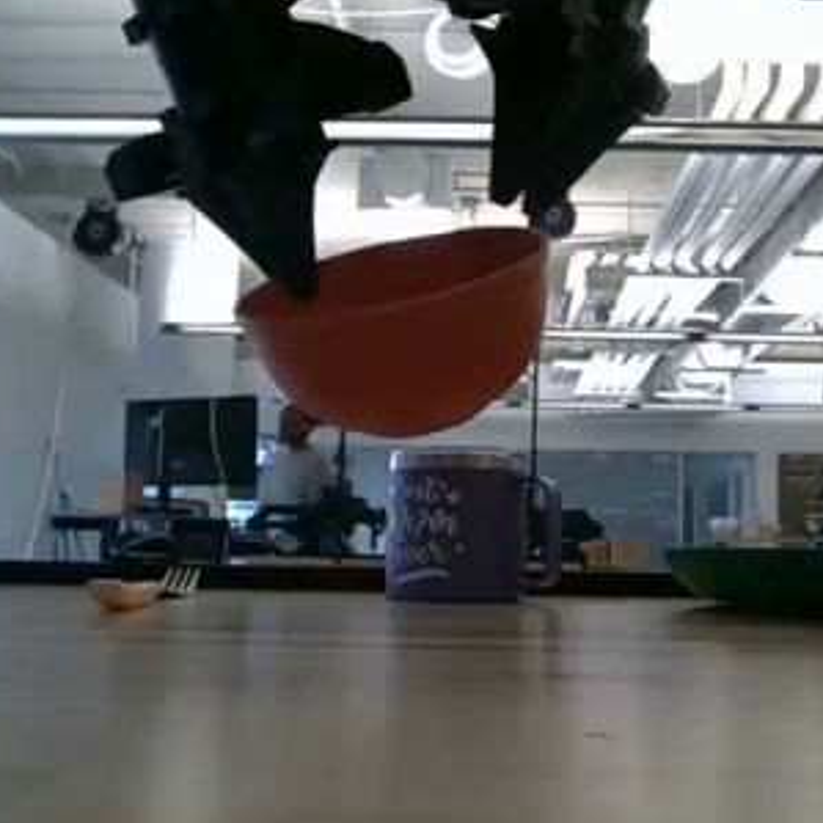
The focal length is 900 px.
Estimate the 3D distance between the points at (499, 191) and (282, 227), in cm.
10.9
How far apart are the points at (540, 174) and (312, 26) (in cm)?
13.5
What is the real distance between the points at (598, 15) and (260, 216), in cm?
18.0
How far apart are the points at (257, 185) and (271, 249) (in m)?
0.03
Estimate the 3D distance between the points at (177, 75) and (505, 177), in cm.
15.8
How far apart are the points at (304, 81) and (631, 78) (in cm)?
21.9
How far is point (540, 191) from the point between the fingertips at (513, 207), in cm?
2.4
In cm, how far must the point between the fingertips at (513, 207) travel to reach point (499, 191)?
2.5
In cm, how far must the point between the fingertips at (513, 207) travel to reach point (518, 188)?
2.9
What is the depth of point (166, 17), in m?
0.40
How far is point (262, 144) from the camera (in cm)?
41.8
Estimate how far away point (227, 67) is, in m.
0.41
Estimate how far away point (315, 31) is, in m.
0.45
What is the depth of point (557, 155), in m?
0.47
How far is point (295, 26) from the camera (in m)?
0.43
